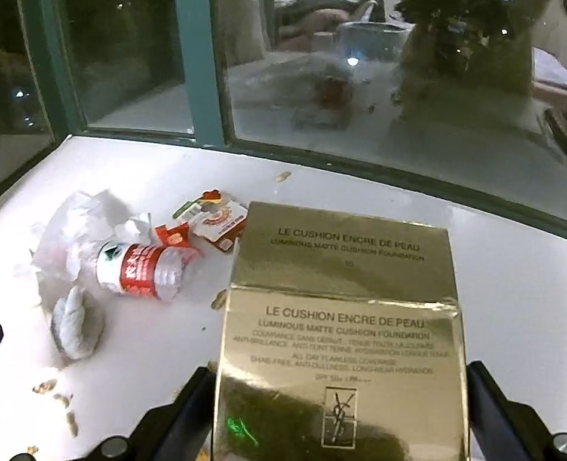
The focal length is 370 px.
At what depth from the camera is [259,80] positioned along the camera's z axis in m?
0.561

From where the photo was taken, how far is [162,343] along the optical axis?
367 mm

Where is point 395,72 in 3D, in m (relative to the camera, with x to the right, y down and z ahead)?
(0.145, -0.222, 0.453)

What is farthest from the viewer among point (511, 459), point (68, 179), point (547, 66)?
point (68, 179)

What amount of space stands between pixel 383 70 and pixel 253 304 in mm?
452

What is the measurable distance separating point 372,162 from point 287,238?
1.577 ft

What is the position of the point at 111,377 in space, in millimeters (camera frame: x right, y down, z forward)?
(-189, 147, 337)

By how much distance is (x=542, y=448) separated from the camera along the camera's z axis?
5.6 centimetres

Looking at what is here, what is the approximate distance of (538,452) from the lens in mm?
55

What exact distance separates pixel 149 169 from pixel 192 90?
16.3 cm

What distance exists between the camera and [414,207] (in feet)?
1.663

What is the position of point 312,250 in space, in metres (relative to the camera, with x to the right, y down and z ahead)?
(0.009, 0.006, 0.119)

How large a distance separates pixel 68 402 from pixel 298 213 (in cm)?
35.8

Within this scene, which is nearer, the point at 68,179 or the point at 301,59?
the point at 301,59

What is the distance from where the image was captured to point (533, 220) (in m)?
0.461

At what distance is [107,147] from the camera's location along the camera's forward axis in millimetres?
755

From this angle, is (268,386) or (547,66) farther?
(547,66)

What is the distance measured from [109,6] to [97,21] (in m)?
0.055

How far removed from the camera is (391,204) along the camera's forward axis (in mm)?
513

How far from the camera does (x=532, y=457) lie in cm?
5.4

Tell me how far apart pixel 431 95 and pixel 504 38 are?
134 mm

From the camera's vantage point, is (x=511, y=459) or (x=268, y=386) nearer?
(x=511, y=459)

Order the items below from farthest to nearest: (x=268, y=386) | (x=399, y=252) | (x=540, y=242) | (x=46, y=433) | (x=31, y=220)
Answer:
(x=31, y=220), (x=540, y=242), (x=46, y=433), (x=399, y=252), (x=268, y=386)
